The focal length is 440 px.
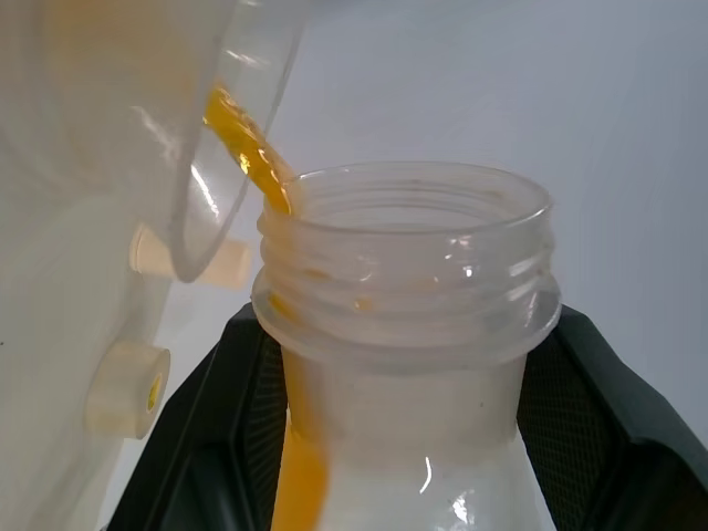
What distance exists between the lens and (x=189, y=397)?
2.52 inches

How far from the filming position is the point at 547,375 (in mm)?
74

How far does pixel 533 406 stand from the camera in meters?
0.078

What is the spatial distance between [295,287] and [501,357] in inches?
1.39

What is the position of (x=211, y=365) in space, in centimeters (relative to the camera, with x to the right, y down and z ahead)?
(-2.1, 1.6, 6.9)

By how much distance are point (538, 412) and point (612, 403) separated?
17 mm

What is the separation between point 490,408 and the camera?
76 mm

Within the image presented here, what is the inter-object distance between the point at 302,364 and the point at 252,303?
0.014m

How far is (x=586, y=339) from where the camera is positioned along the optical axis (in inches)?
2.83

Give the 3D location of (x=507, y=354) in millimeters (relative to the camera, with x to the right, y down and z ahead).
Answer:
(26, 15, 71)

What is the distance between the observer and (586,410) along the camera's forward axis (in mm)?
65

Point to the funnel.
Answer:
(211, 166)

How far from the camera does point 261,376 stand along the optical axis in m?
0.068

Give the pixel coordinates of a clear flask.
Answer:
(404,267)

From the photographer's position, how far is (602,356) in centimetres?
6.8

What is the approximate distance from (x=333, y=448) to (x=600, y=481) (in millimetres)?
42
